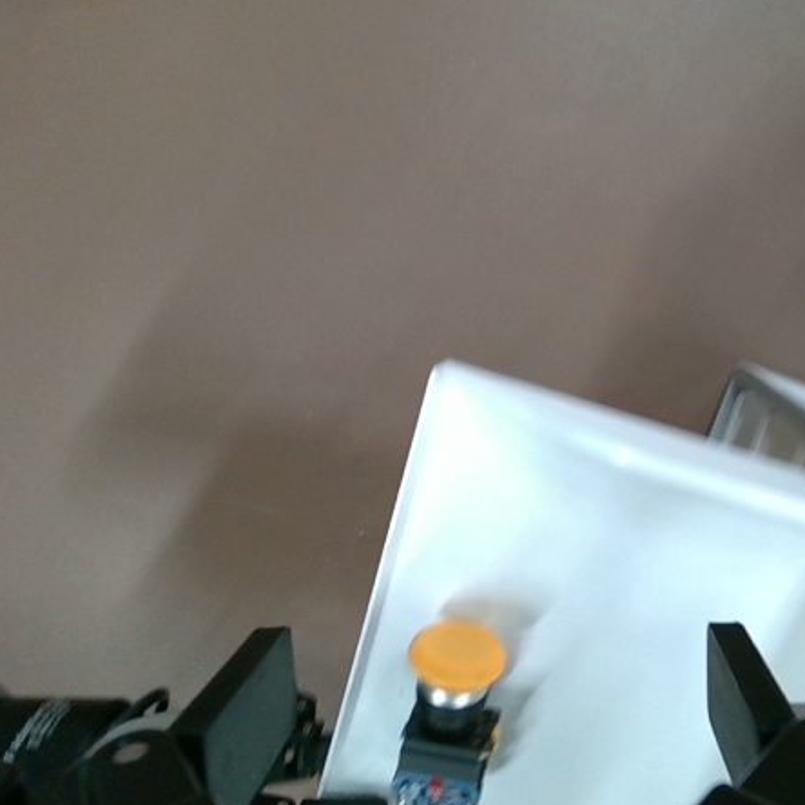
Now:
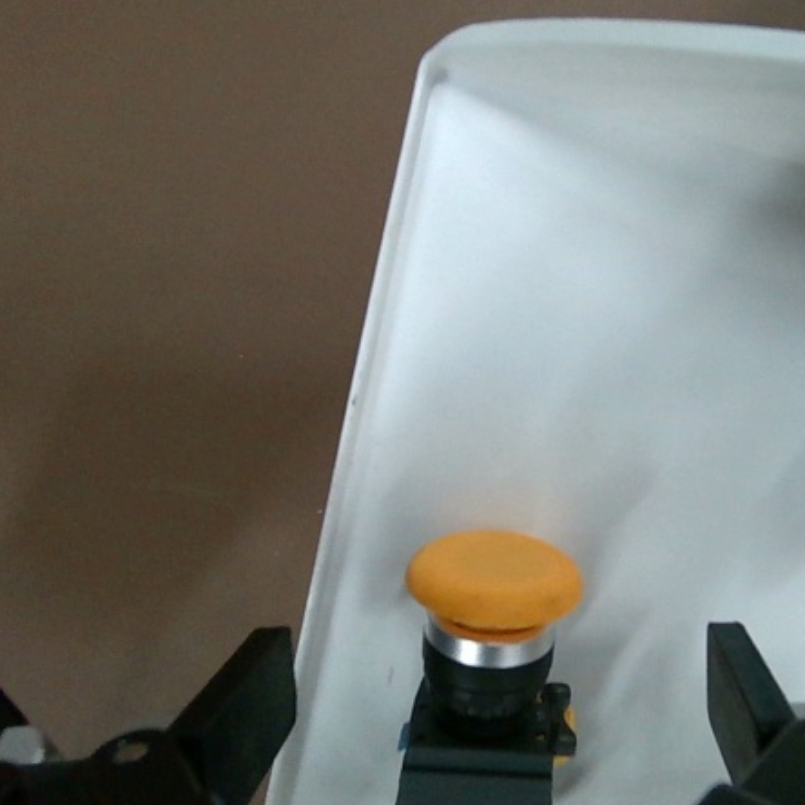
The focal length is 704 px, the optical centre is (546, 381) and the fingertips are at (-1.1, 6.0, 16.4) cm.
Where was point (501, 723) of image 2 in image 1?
[455, 732]
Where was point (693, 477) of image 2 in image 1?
[578, 604]
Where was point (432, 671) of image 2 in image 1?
[419, 701]
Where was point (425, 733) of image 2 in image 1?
[414, 732]
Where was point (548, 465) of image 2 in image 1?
[495, 591]
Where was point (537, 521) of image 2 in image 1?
[486, 619]
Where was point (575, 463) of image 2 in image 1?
[510, 590]
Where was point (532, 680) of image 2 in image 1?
[472, 712]
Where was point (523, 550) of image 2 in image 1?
[474, 641]
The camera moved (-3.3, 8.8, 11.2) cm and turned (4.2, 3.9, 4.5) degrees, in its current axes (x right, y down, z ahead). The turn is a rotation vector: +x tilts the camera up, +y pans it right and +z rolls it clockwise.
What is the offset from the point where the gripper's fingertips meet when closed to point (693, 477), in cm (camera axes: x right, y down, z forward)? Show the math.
In image 1: (578, 604)
Lens distortion: small
With the camera's turn undone = (578, 604) rotated by (-4.2, -3.9, -4.5) degrees = (550, 660)
Parallax in y = 660 − 477 = 183 px
Pixels from centre = 660 − 381 = 279 px
Depth = (focal length × move down − pixels from centre × move ahead) ÷ parallax = (704 × 8.8 − 279 × 11.2) ÷ 183 = (6195.2 − 3124.8) ÷ 183 = 3070.4 ÷ 183 = 16.8 cm
Right of the camera = (x − centre x) × depth ÷ focal length = (693 − 546) × 16.8 ÷ 704 = 3.5 cm
Down from the camera = (y − centre y) × depth ÷ focal length = (477 − 381) × 16.8 ÷ 704 = 2.3 cm
From the fingertips = (right, down, depth) − fingertips = (3.5, 2.3, 16.8) − (-1.1, 6.0, 16.4) = (4.6, -3.7, 0.4) cm
Between the fingers? no
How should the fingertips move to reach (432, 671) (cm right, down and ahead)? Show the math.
In image 1: (419, 701)
Lens distortion: small
With the camera's turn undone = (419, 701) rotated by (-4.2, -3.9, -4.5) degrees = (392, 782)
Parallax in y = 782 − 671 = 111 px
Pixels from centre = 782 − 381 = 401 px
Depth = (focal length × move down − pixels from centre × move ahead) ÷ parallax = (704 × 8.8 − 401 × 11.2) ÷ 111 = (6195.2 − 4491.2) ÷ 111 = 1704 ÷ 111 = 15.4 cm
Right of the camera = (x − centre x) × depth ÷ focal length = (432 − 546) × 15.4 ÷ 704 = -2.5 cm
Down from the camera = (y − centre y) × depth ÷ focal length = (671 − 381) × 15.4 ÷ 704 = 6.3 cm
From the fingertips = (right, down, depth) − fingertips = (-2.5, 6.3, 15.4) − (-1.1, 6.0, 16.4) = (-1.4, 0.3, -1.0) cm
Between the fingers? yes
